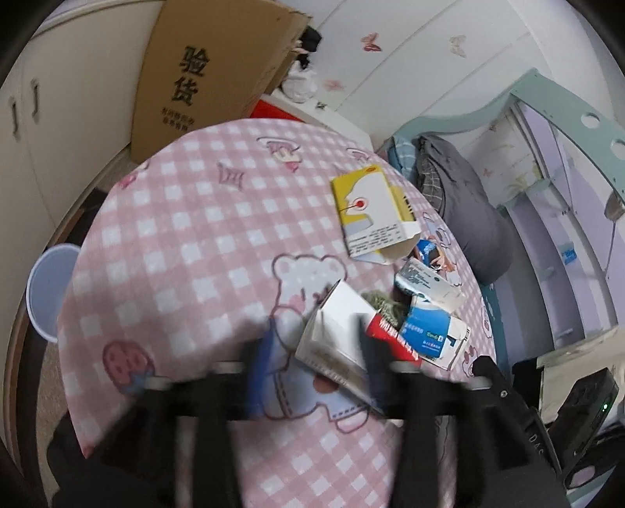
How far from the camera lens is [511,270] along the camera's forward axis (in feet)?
4.426

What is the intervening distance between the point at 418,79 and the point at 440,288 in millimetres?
1374

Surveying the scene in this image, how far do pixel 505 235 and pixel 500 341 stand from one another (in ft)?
2.248

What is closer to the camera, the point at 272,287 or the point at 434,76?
the point at 272,287

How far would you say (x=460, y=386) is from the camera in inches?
2.74

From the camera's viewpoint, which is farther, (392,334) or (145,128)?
(145,128)

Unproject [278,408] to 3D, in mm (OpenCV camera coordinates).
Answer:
(-21, 84, 118)

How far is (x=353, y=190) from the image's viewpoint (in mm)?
227

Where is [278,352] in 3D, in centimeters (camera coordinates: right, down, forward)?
(-2.2, 5.4, 13.5)

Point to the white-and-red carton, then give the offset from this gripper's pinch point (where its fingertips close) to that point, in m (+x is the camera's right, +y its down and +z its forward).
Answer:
[340, 332], offset (0.016, 0.010, 0.015)

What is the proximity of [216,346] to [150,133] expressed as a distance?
100.0cm

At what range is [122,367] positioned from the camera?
0.081 metres

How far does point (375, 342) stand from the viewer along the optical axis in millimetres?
99

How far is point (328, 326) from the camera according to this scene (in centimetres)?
14.5

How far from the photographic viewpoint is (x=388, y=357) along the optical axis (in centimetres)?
8.9

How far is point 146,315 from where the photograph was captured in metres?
0.101

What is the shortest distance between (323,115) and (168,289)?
125.5 centimetres

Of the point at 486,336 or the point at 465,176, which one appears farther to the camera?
the point at 465,176
